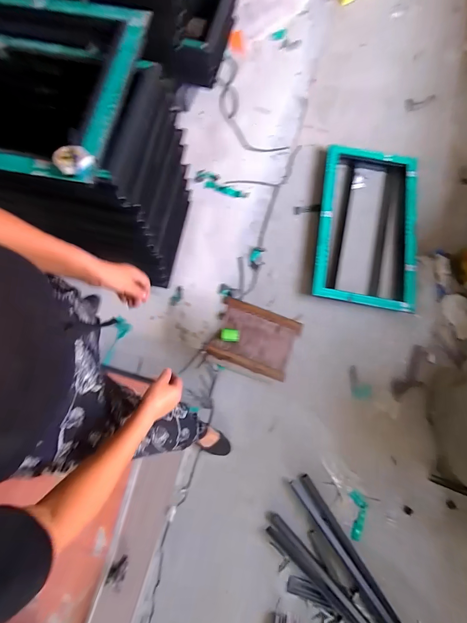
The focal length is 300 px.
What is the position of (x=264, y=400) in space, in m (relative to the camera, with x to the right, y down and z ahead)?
(0.146, 0.418, 1.405)

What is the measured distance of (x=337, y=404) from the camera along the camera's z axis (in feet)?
4.563

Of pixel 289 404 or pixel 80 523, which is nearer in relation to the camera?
pixel 80 523

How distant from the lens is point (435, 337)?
1.430 metres

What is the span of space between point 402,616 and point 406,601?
0.166ft

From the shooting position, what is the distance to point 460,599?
1.198m

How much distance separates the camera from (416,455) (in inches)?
51.61

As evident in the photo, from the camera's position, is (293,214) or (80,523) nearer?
(80,523)

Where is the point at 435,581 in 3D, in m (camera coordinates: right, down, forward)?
(0.819, 1.097, 1.210)

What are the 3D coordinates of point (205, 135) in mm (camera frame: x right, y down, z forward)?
(-163, -1015, 1722)

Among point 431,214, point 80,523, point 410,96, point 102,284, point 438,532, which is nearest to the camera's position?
point 80,523

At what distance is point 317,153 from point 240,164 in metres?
0.433

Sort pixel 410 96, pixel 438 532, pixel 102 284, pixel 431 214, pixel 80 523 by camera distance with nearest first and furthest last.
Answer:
pixel 80 523 < pixel 102 284 < pixel 438 532 < pixel 431 214 < pixel 410 96

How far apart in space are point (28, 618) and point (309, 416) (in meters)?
1.298

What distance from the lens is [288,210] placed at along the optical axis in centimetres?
159.7

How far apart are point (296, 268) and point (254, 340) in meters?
0.506

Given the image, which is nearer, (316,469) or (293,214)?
(316,469)

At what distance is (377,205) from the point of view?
1603mm

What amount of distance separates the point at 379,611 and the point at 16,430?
1519mm

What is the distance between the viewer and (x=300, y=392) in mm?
1399

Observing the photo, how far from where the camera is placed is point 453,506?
4.136 ft

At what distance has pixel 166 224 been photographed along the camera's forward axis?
3.890 feet

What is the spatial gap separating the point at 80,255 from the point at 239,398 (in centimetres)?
109.0
